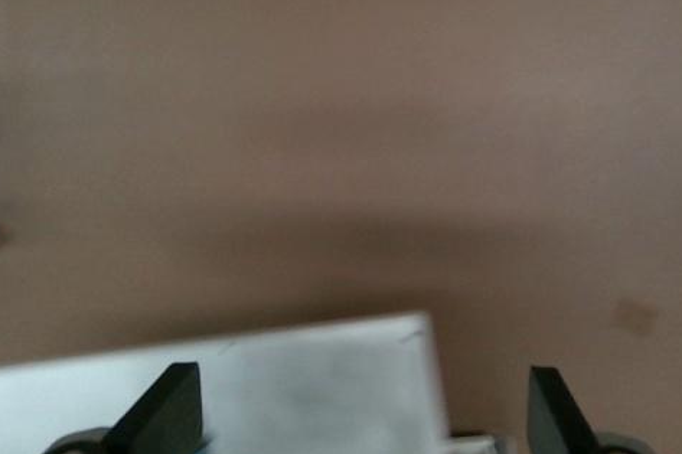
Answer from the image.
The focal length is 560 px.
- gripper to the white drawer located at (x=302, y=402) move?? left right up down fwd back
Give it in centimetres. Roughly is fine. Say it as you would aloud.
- Left by four centimetres; down by six centimetres; forward by nine centimetres.
